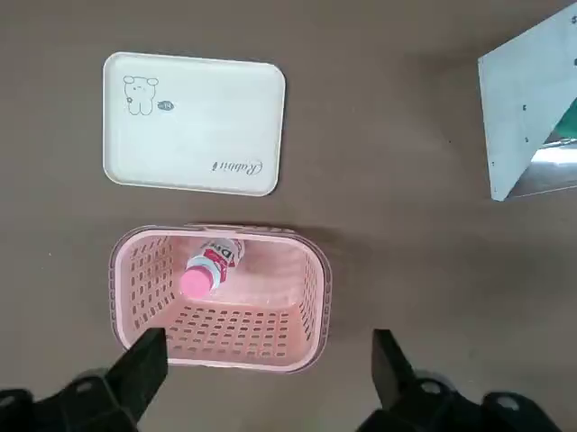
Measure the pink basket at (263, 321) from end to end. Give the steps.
Actual size ≈ 29.8 cm
Edges: (110, 287), (329, 304)
Size in the image = √((329 − 110)² + (304 − 287)²) = 220 px
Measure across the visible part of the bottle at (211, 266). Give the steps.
Actual size ≈ 5.2 cm
Edges: (197, 253), (225, 279)
Size in the image = √((225 − 197)² + (279 − 253)²) = 38 px
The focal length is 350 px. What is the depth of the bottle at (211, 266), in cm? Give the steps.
Distance from the camera = focal length × actual size / size in the image = 350 × 5.2 / 38 = 47.9 cm
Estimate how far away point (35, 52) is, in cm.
59.0
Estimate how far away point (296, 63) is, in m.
0.581
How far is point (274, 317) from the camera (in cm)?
62.8
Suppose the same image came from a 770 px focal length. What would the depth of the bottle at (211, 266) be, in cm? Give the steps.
Distance from the camera = focal length × actual size / size in the image = 770 × 5.2 / 38 = 105.4 cm
